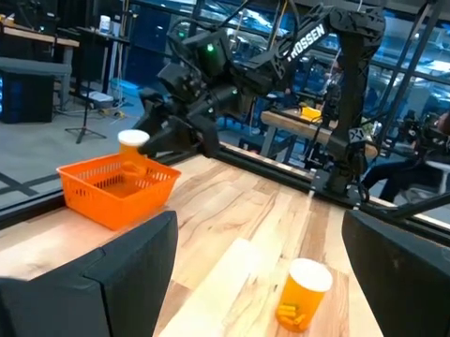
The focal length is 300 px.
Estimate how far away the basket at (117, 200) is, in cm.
40.8
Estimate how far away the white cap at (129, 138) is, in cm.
44.0
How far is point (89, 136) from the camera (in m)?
3.017
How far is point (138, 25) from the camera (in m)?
3.949
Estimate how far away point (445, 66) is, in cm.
322.1
